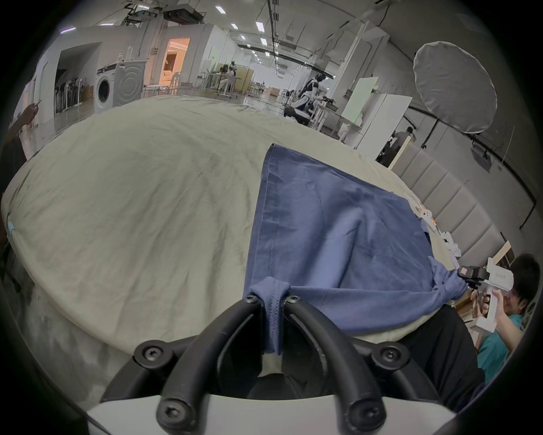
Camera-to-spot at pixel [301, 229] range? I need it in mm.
192 mm
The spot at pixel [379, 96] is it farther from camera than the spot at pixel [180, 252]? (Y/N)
Y
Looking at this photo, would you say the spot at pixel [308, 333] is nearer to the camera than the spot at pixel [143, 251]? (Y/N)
Y
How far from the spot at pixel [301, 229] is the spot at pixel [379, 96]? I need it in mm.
4384 mm
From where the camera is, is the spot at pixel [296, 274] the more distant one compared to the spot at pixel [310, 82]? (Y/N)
N
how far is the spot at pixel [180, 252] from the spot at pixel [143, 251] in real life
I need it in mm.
39 mm
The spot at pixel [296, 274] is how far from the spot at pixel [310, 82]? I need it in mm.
4462 mm
